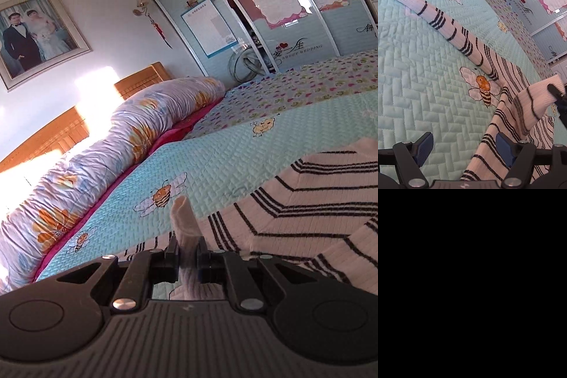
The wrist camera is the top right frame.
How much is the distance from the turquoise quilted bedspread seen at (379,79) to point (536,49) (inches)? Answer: Approx. 54.9 in
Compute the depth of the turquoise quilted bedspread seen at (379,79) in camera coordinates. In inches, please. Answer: Approx. 7.5 in
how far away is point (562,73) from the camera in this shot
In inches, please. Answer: Approx. 91.3 in
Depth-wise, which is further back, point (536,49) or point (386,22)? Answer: Point (536,49)
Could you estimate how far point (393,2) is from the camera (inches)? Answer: Approx. 10.4 in
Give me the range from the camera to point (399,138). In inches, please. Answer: Approx. 7.0 in
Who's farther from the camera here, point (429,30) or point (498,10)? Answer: Point (498,10)
